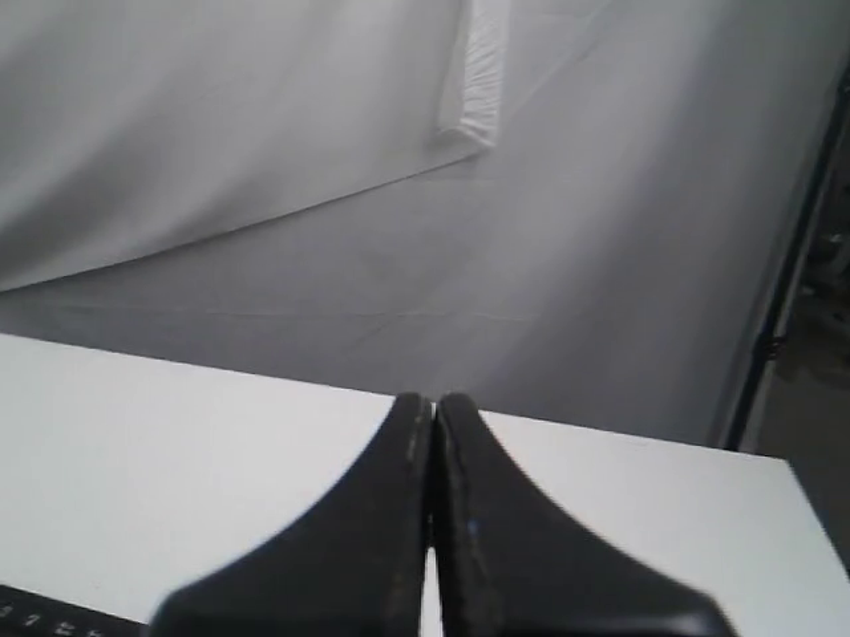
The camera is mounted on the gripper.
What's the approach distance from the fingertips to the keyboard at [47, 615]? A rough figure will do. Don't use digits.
twenty-two centimetres
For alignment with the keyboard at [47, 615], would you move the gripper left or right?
left
